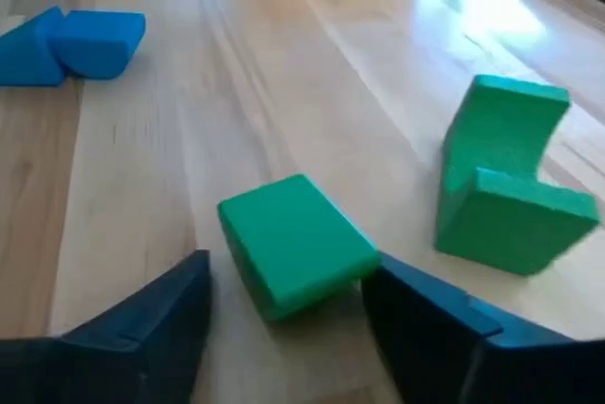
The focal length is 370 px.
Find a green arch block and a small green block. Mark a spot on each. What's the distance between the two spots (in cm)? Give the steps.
Green arch block: at (506, 190), depth: about 9.3 cm
Small green block: at (294, 249), depth: about 8.7 cm
Gap in the image plane: about 5.8 cm
Depth gap = 9.3 - 8.7 = 0.6 cm
Distance = sqrt(gap in the image plane^2 + depth gap^2) = sqrt(5.8^2 + 0.6^2) = 5.8 cm
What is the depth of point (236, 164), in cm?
14.2
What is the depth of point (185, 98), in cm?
17.0
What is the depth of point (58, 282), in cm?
11.1
